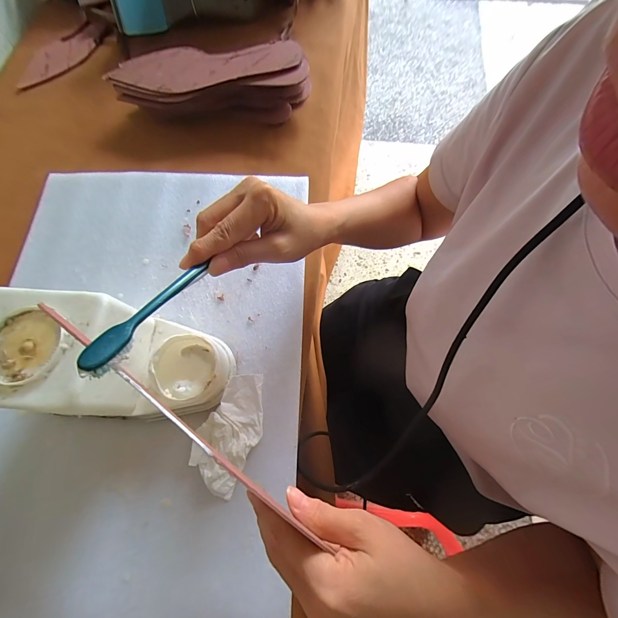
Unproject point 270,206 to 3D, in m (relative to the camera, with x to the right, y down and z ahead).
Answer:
(-0.028, -0.073, 0.215)

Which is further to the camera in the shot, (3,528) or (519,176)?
(3,528)

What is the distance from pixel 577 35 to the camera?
17.2 cm

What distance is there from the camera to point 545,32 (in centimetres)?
136.2

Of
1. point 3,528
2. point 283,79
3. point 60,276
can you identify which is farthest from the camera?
point 283,79

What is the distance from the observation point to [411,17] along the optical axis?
4.541 ft

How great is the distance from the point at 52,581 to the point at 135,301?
0.872 ft

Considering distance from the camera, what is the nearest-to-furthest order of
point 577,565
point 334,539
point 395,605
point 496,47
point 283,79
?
point 395,605 < point 334,539 < point 577,565 < point 283,79 < point 496,47

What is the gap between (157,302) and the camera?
7.18 inches

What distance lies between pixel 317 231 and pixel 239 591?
0.323 meters

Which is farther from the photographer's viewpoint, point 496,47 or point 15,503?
point 496,47

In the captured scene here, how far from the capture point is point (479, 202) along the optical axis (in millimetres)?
231

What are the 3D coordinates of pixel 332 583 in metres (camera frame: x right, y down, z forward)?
(0.013, 0.150, 0.164)

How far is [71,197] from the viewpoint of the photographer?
15.51 inches

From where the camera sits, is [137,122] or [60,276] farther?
[137,122]

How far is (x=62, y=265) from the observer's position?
14.46 inches

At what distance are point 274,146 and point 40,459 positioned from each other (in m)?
0.480

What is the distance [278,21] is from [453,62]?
1234mm

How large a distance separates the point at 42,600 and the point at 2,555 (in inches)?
2.20

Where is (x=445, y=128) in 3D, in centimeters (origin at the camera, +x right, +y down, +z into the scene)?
(59.2, -78.2, 130.0)

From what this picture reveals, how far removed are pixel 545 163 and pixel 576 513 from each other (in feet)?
0.668

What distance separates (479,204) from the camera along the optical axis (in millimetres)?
232

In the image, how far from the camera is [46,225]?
0.379m
